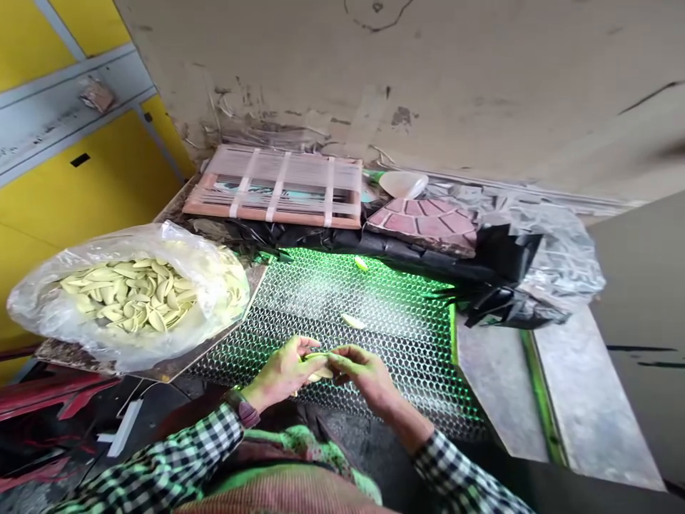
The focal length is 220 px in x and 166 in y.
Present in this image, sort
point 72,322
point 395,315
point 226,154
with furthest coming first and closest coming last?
point 395,315, point 226,154, point 72,322

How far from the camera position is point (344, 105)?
404mm

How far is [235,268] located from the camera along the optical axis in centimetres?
41.6

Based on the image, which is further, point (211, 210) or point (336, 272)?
point (336, 272)

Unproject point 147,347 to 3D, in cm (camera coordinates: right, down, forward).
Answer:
(-30.1, 18.6, 29.7)

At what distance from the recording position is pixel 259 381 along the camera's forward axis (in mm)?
295

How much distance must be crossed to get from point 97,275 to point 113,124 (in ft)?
3.202

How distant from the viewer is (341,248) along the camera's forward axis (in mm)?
404

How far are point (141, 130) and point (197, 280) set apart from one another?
1144 mm

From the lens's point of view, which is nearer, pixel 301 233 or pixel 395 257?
pixel 301 233

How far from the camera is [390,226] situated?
16.11 inches

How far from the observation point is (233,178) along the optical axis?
0.415 metres

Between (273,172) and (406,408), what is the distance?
54.6 cm

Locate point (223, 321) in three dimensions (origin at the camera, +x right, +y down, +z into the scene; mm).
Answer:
(-215, 155, 373)

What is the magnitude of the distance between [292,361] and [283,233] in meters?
0.274

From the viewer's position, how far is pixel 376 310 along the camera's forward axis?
522 mm

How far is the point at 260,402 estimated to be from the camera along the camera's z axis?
0.883 ft

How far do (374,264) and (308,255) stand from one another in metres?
0.168

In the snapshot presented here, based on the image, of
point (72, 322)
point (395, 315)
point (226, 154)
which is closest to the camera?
point (72, 322)

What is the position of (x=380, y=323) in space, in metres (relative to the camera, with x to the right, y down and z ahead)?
(0.080, 0.192, 0.507)

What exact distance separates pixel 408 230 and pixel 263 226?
0.826 feet

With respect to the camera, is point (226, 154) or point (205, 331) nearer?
point (205, 331)

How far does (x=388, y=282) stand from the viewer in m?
0.572
